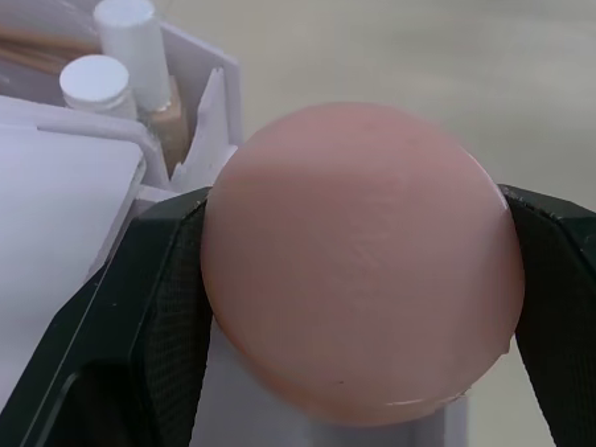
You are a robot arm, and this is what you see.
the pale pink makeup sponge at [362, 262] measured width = 5 centimetres
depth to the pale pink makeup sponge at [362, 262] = 8 centimetres
